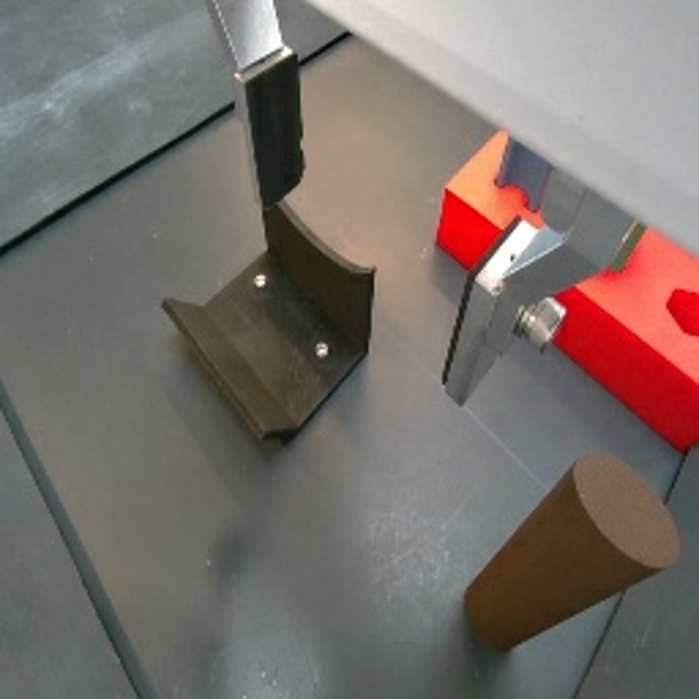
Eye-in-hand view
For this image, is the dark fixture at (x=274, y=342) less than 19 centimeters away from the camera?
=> nope
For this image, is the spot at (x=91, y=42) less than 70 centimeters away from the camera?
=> yep
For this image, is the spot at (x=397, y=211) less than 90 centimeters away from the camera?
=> yep
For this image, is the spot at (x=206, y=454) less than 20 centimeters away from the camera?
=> nope
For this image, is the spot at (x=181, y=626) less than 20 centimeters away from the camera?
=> nope
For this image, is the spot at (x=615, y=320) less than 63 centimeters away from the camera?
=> yep
